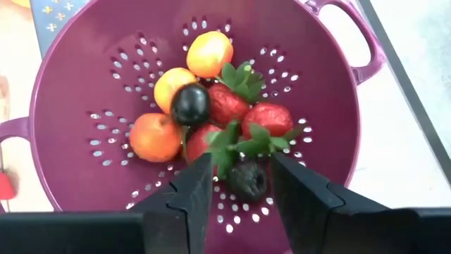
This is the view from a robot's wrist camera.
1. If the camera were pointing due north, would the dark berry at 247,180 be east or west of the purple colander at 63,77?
east
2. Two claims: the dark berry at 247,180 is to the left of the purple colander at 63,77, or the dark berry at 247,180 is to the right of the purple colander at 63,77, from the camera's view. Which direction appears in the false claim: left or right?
left
